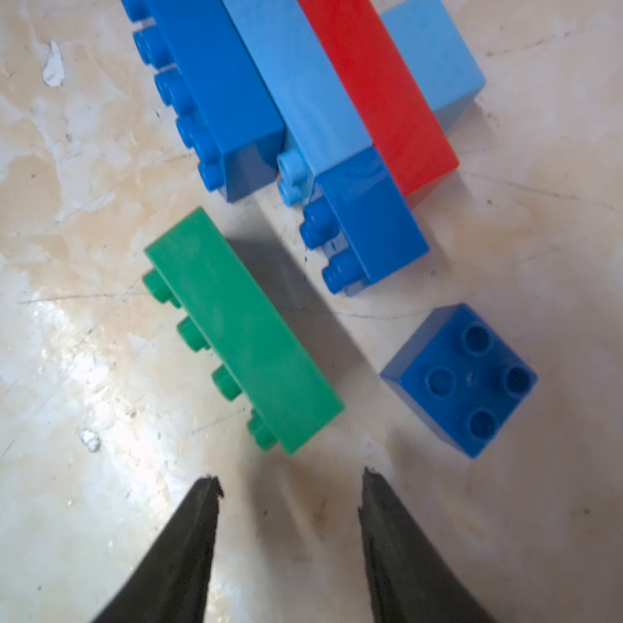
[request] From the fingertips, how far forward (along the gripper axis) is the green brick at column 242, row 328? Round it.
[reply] 2cm.
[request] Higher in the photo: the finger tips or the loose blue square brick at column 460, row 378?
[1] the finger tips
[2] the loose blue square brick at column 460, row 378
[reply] [2]
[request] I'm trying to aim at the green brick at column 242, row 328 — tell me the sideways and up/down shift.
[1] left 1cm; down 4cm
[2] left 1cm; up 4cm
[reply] [2]
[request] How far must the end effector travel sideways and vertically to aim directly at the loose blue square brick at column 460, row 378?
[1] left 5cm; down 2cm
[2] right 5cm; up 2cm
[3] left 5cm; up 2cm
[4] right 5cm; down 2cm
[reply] [2]
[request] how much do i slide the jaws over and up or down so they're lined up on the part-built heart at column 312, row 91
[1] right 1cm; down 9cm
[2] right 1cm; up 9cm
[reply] [2]
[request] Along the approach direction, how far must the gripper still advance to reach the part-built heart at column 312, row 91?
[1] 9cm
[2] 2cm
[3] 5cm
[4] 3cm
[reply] [3]
